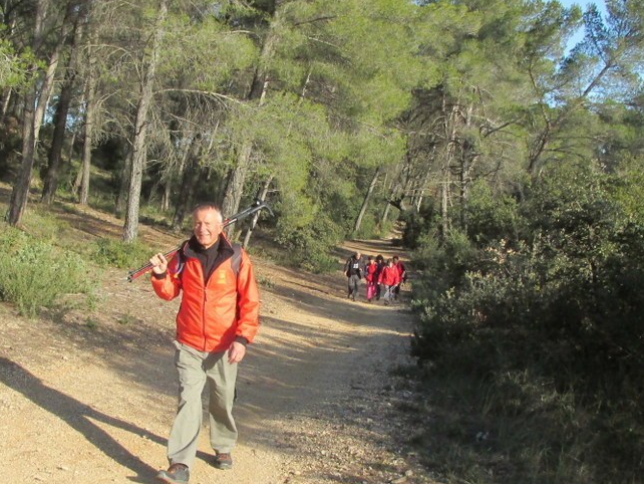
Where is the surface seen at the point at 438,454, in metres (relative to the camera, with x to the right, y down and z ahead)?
(0.92, 1.69, 6.10)

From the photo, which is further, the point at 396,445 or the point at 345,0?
the point at 345,0

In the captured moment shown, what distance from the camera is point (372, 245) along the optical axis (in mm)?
41688

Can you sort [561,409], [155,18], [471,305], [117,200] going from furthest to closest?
[117,200], [155,18], [471,305], [561,409]

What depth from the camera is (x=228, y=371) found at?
5.09 meters

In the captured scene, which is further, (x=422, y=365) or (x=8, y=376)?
(x=422, y=365)

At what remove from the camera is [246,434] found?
6462 mm

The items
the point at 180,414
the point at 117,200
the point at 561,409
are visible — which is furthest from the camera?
the point at 117,200

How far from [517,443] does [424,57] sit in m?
20.4

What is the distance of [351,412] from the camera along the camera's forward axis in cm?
765

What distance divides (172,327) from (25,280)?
251 centimetres

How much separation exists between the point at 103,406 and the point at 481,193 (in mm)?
13080

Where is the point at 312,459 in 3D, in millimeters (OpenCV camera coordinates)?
(-77, 1696, 5917)

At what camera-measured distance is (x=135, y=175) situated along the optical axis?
17.1 metres

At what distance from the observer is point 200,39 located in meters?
15.0

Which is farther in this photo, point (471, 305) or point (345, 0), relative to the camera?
point (345, 0)

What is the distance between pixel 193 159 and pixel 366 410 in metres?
14.0

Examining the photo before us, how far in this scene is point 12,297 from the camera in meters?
8.79

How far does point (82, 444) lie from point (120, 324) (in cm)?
477

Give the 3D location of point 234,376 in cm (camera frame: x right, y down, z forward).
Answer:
(-61, 92, 520)

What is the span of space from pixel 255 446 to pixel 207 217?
217 centimetres

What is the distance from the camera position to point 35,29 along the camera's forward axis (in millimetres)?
17508

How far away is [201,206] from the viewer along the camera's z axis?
16.7 feet
